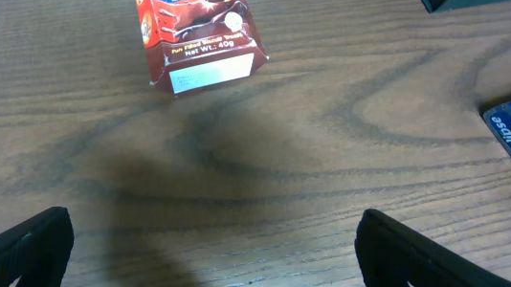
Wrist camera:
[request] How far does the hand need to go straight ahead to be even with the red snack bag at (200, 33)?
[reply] 124 mm
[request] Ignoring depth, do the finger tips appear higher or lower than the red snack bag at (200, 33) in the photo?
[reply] lower
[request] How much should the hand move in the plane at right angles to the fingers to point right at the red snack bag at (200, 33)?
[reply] left: 6 mm, then up: 32 mm
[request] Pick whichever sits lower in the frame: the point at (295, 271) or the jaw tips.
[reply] the point at (295, 271)
